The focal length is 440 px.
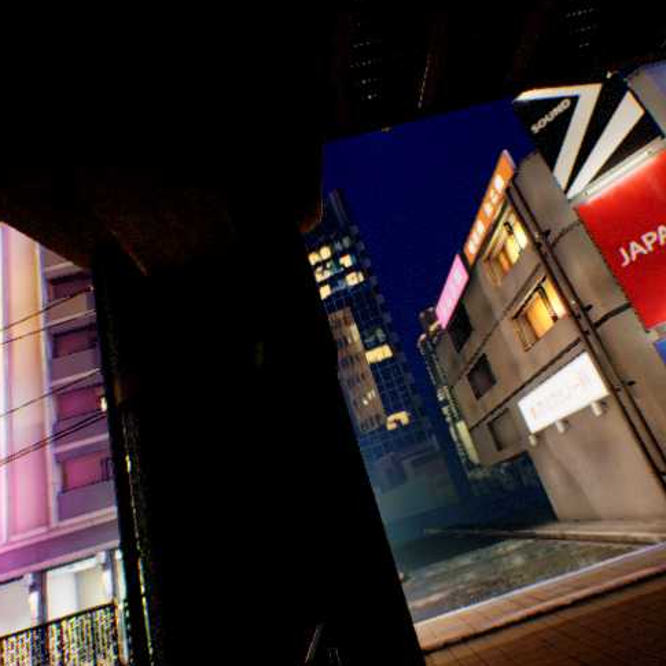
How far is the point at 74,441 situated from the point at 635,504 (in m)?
21.5

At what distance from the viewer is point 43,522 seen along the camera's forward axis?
17751mm

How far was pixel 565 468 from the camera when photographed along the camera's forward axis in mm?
17141

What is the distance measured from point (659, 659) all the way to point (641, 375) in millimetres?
9609

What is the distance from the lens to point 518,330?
61.1ft

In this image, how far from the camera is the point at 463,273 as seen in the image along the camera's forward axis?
854 inches

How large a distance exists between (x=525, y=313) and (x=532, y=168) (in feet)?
19.7

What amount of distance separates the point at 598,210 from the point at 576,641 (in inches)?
472

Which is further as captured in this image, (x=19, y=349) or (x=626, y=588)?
(x=19, y=349)

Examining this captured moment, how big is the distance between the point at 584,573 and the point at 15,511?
68.2ft

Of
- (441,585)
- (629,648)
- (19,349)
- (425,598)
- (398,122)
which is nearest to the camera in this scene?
(629,648)

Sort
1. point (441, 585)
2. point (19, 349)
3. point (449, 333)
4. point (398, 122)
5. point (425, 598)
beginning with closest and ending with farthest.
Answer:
point (398, 122), point (425, 598), point (441, 585), point (19, 349), point (449, 333)

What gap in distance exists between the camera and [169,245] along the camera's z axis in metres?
6.06

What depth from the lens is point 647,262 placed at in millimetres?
12211

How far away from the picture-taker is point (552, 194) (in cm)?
1436

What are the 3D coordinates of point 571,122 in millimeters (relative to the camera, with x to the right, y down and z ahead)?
(7475, -6494, 14149)

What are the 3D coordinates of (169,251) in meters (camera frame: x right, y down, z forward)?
(-2.25, -1.09, 6.18)

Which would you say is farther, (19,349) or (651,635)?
(19,349)

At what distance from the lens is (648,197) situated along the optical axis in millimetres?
12400

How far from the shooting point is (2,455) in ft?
61.3

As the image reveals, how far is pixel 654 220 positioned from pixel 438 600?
473 inches

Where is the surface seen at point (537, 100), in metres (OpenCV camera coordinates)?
(6.77, -7.59, 15.03)

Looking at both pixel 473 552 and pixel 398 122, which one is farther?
pixel 473 552
